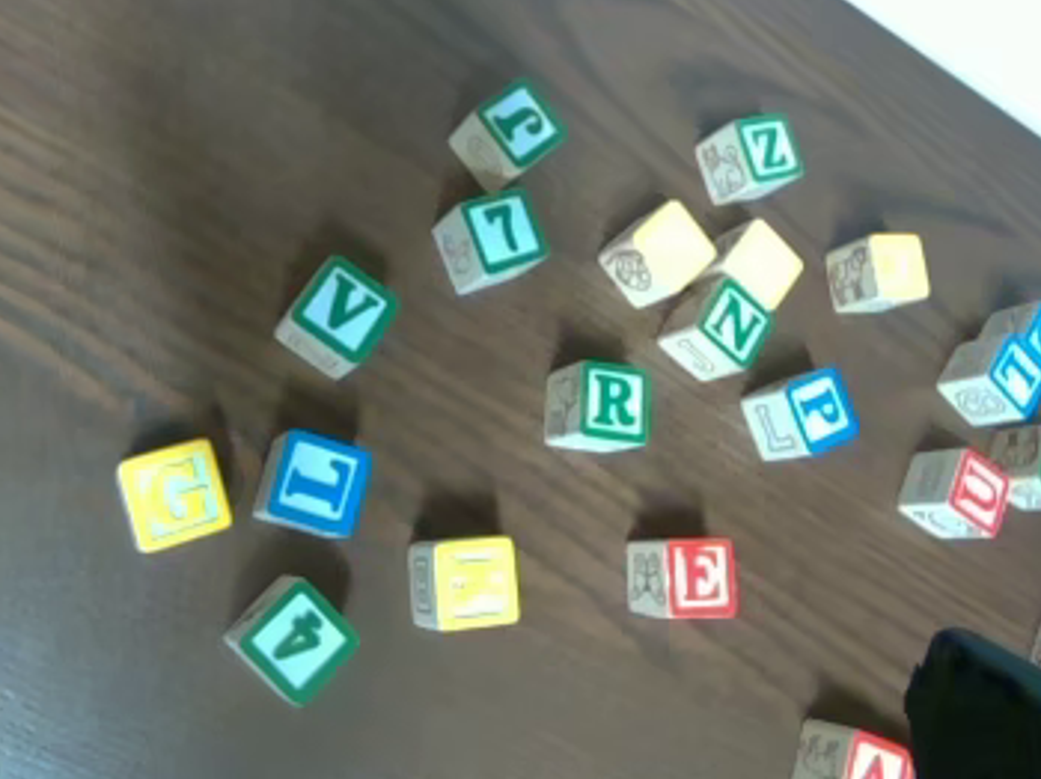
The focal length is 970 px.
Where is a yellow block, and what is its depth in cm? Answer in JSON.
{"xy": [759, 260], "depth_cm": 40.6}
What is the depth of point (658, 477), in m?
0.404
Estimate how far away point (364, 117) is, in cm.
39.1
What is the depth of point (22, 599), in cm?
31.5
